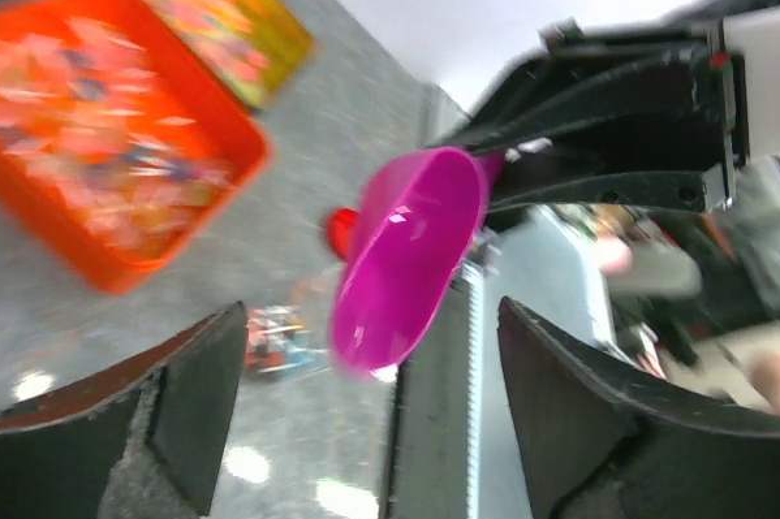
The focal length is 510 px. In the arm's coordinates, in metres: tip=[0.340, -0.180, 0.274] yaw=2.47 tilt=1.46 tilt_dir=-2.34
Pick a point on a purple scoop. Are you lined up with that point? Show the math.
Purple scoop: at (422, 207)
Going straight down, the gripper lands at: (92, 441)
Error right in the picture ≈ 0.060 m
Error up in the picture ≈ 0.084 m
Picture right, in the arm's axes = (cos(yaw), sin(yaw)) = (cos(2.47), sin(2.47)) = (-0.783, 0.622)
Picture up, in the arm's axes = (-sin(yaw), cos(yaw)) = (-0.622, -0.783)
Move = error right · picture right + error up · picture up = 0.060 · (-0.783, 0.622) + 0.084 · (-0.622, -0.783) = (-0.099, -0.028) m
Goal = tip + move = (0.340, -0.180) + (-0.099, -0.028) = (0.241, -0.208) m
Distance to move = √((-0.099)² + (-0.028)²) = 0.103 m
Lined up (within 0.02 m)? 0.103 ≥ 0.02, so no
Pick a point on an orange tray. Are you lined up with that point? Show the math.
Orange tray: at (225, 135)
Going straight down, the gripper lands at: (92, 441)
Error right in the picture ≈ 0.039 m
Error up in the picture ≈ 0.270 m
Picture right, in the arm's axes = (cos(yaw), sin(yaw)) = (cos(2.47), sin(2.47)) = (-0.783, 0.622)
Picture up, in the arm's axes = (-sin(yaw), cos(yaw)) = (-0.622, -0.783)
Move = error right · picture right + error up · picture up = 0.039 · (-0.783, 0.622) + 0.270 · (-0.622, -0.783) = (-0.198, -0.187) m
Goal = tip + move = (0.340, -0.180) + (-0.198, -0.187) = (0.142, -0.367) m
Distance to move = √((-0.198)² + (-0.187)²) = 0.272 m
Lined up (within 0.02 m)? 0.272 ≥ 0.02, so no
